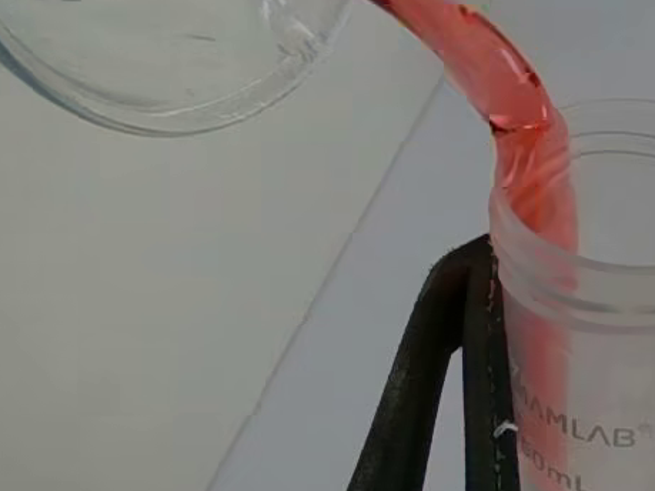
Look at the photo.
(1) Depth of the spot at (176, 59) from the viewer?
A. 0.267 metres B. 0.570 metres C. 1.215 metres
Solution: A
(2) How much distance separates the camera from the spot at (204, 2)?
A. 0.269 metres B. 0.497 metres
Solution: A
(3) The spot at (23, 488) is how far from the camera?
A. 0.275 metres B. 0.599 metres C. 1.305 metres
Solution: A
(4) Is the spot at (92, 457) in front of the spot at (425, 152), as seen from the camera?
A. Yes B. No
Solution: A
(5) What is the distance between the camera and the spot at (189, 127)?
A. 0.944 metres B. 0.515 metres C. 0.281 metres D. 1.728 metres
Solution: C
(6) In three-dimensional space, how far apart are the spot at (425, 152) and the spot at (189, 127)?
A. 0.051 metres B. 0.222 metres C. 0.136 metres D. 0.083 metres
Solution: C
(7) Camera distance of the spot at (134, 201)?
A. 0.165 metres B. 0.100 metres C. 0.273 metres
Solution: C
